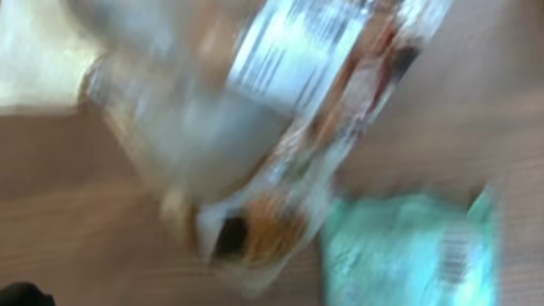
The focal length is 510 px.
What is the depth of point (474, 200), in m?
0.241
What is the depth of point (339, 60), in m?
0.206
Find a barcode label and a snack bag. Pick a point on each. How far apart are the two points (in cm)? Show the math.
Barcode label: at (303, 32), depth ~ 20.4 cm
Snack bag: at (237, 44), depth ~ 21.0 cm
Gap in the image plane ~ 2.7 cm
Depth gap = 21.0 - 20.4 = 0.6 cm
Distance = sqrt(gap in the image plane**2 + depth gap**2) = sqrt(2.7**2 + 0.6**2) = 2.8 cm
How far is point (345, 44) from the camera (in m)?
0.205
